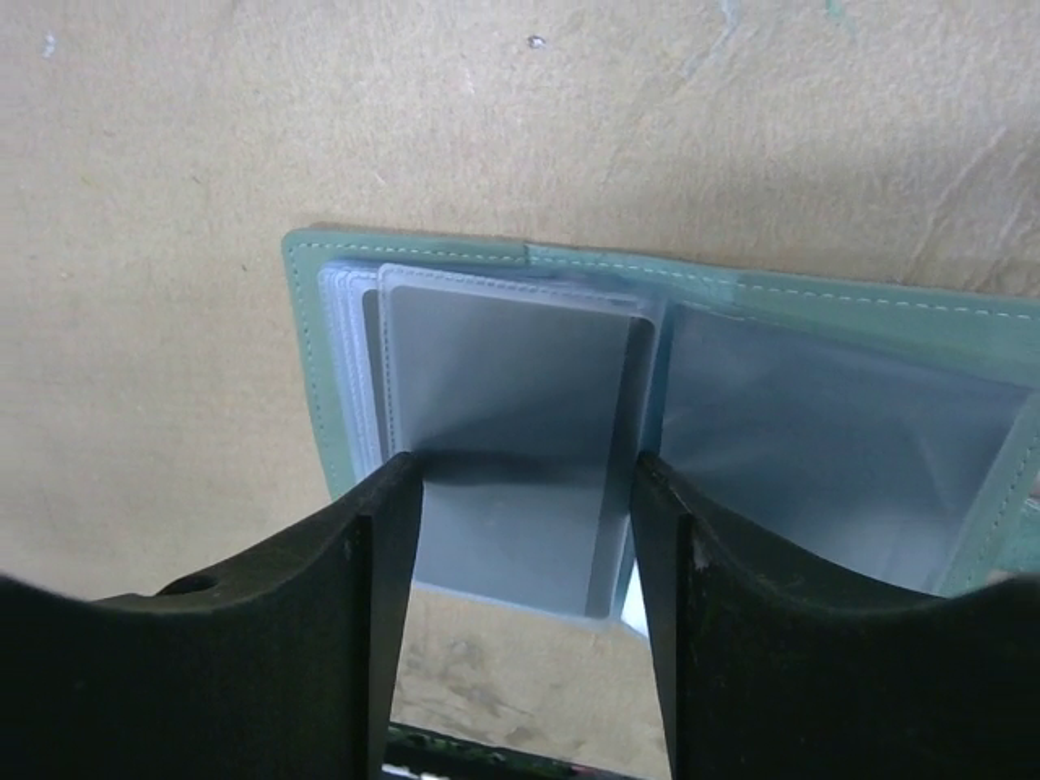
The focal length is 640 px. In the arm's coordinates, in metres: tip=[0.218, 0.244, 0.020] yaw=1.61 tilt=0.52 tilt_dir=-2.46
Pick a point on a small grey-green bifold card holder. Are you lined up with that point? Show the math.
Small grey-green bifold card holder: pixel (845, 309)
Spot straight below the gripper: (526, 465)
Gap right in the image ≈ 0.061 m
Gap up in the image ≈ 0.043 m
Image right, in the arm's axes = (cos(yaw), sin(yaw)) = (cos(1.61), sin(1.61)) = (-0.039, 0.999)
Image up, in the arm's axes = (-sin(yaw), cos(yaw)) = (-0.999, -0.039)
Move = gap right × image right + gap up × image up = 0.061 × (-0.039, 0.999) + 0.043 × (-0.999, -0.039) = (-0.045, 0.059) m
New position = tip + move = (0.218, 0.244) + (-0.045, 0.059) = (0.173, 0.303) m
Distance to move = √((-0.045)² + 0.059²) = 0.074 m
Lined up (within 0.02 m)? 0.074 ≥ 0.02, so no
